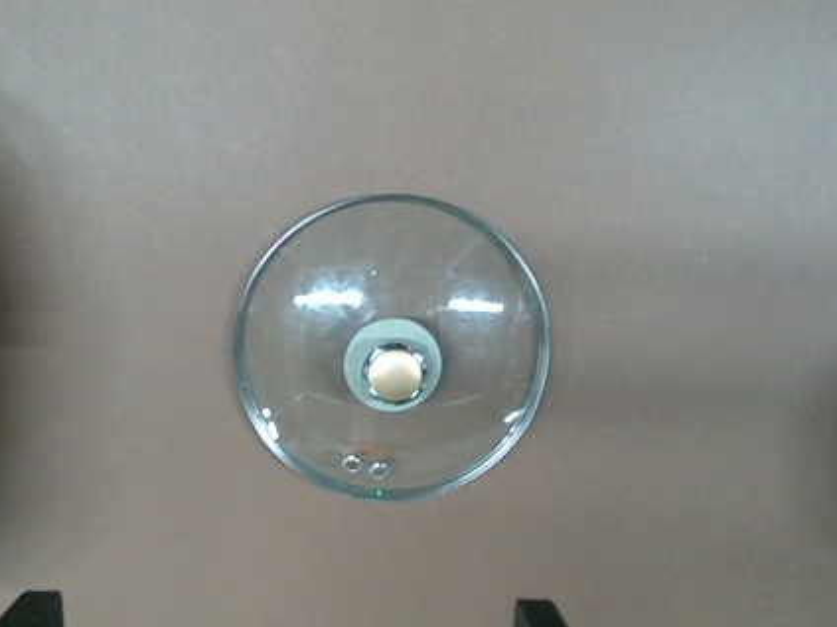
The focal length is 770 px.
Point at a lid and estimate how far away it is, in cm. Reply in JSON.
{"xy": [389, 373], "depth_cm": 53.4}
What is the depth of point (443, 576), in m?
0.634
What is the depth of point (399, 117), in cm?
55.3
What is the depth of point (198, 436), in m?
0.611
